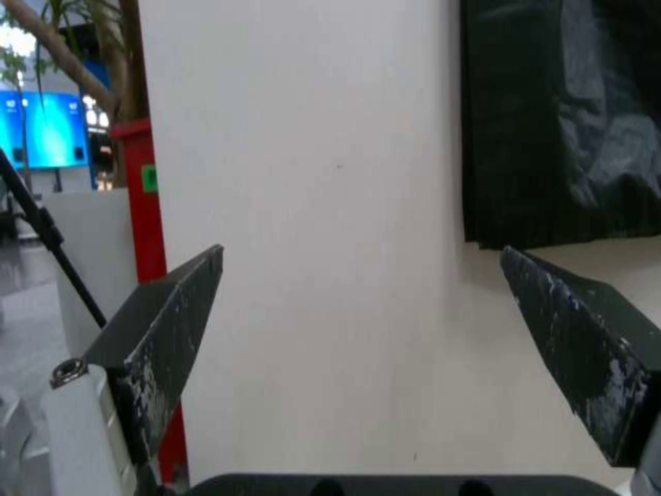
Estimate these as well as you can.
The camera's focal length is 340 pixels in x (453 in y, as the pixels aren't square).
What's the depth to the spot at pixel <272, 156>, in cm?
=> 46.4 cm
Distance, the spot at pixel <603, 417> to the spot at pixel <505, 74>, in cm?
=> 35.6 cm
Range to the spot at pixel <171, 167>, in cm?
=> 49.4 cm
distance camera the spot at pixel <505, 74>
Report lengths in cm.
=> 36.2 cm
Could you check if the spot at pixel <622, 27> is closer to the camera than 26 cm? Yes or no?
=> No
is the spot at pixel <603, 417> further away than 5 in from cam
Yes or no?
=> No
